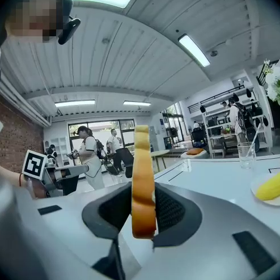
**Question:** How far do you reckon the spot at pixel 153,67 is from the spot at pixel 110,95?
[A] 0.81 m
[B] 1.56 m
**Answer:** B

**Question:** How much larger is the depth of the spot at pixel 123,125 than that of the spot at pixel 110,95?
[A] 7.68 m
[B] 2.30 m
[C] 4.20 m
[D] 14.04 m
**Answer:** B

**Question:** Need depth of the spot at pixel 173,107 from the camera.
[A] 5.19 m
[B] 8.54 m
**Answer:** A

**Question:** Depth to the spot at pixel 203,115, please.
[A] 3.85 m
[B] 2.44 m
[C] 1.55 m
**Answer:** B

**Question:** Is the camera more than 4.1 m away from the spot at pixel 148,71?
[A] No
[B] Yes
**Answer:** A

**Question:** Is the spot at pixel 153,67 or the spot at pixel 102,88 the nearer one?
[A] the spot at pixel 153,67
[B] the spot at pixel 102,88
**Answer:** A

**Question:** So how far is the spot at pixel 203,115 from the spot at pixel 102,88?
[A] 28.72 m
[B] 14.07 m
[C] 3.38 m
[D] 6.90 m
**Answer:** C

